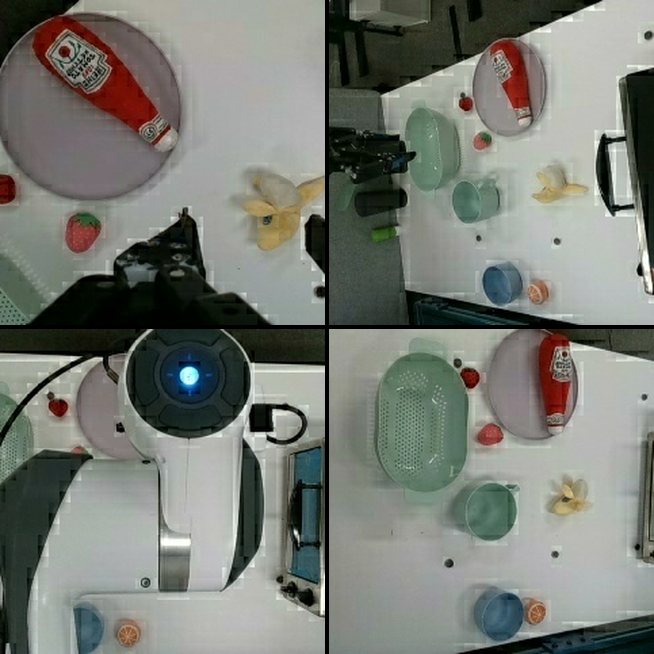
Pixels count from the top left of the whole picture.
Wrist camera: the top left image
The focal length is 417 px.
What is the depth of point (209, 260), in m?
0.590
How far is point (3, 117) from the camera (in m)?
0.574
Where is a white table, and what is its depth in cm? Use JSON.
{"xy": [310, 81], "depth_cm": 59.4}
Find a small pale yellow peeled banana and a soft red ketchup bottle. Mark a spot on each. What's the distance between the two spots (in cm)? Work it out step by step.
Small pale yellow peeled banana: pixel (279, 206), depth ≈ 56.8 cm
Soft red ketchup bottle: pixel (102, 77), depth ≈ 52.5 cm
Offset across the image ≈ 28.7 cm
Depth offset = 56.8 - 52.5 = 4.3 cm
Distance = √(offset across the image² + depth offset²) = √(28.7² + 4.3²) = 29.0 cm
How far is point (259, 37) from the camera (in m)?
0.593
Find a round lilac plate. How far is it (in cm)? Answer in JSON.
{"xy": [48, 148], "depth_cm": 58.2}
